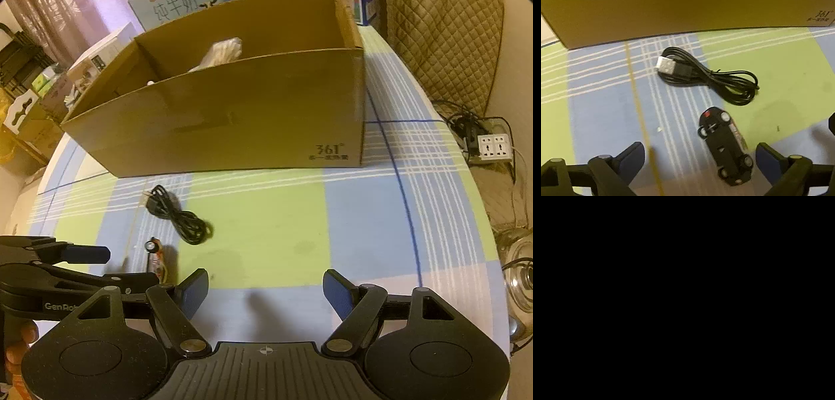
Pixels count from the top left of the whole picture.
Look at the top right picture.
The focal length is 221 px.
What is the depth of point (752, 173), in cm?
18.1
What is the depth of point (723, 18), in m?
0.216
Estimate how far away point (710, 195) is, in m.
0.171
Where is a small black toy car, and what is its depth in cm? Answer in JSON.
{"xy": [728, 147], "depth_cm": 16.3}
